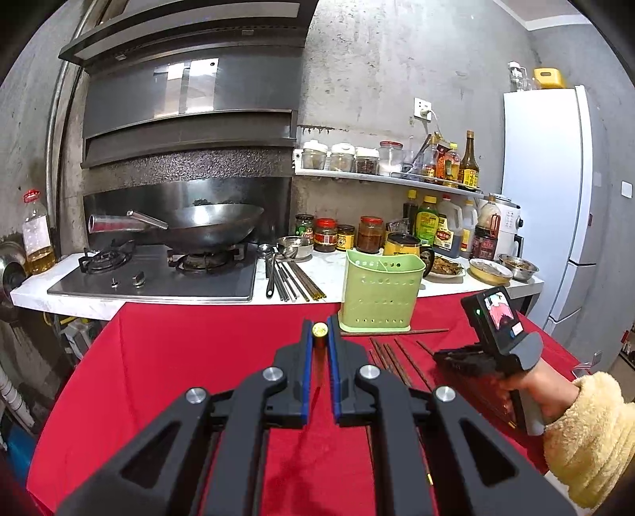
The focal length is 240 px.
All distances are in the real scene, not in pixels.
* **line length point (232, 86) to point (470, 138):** 936 millimetres.
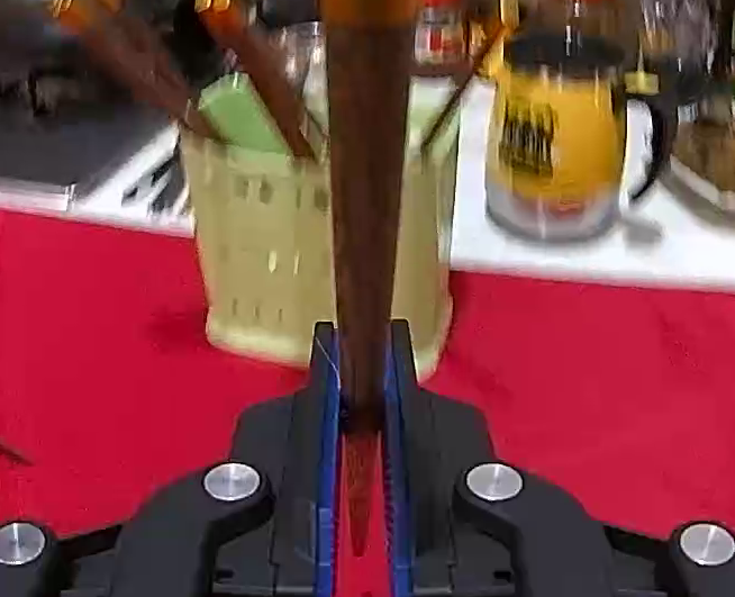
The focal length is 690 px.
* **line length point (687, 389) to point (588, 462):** 83 millimetres.
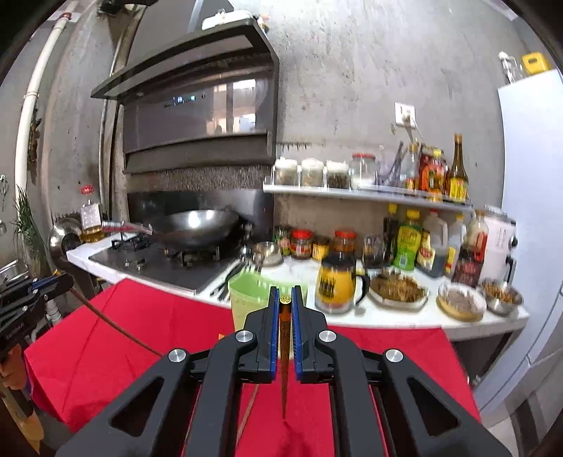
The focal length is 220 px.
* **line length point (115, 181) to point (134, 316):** 1096 millimetres.
